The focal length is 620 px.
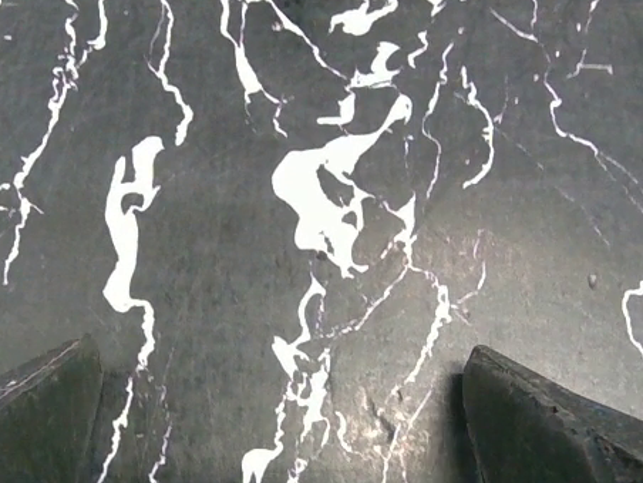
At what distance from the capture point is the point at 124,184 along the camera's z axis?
0.17m

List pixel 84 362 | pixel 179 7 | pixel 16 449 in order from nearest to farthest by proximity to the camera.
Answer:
pixel 16 449
pixel 84 362
pixel 179 7

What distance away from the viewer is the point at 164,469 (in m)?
0.14

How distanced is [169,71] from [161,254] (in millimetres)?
60

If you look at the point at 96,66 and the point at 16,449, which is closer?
the point at 16,449

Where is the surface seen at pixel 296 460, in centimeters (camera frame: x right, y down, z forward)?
(-0.6, 5.2, 14.4)

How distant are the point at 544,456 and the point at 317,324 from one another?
0.08m

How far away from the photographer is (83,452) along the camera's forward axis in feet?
0.35

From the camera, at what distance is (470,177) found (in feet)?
0.58

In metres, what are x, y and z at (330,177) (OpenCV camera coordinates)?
(0.002, -0.018, 0.175)

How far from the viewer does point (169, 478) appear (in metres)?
0.14

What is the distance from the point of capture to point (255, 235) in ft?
0.55

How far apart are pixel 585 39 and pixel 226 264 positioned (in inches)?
5.14

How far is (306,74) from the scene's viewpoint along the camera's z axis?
0.621 feet

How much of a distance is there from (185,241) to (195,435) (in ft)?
0.17

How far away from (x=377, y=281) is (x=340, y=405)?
34 millimetres

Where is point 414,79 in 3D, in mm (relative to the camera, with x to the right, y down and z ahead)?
(27, -48, 190)

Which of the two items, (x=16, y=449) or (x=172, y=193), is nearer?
(x=16, y=449)

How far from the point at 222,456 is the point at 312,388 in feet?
0.09

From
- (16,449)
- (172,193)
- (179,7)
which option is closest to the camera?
(16,449)

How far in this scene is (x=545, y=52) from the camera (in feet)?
0.64

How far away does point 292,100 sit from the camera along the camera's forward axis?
0.18 m
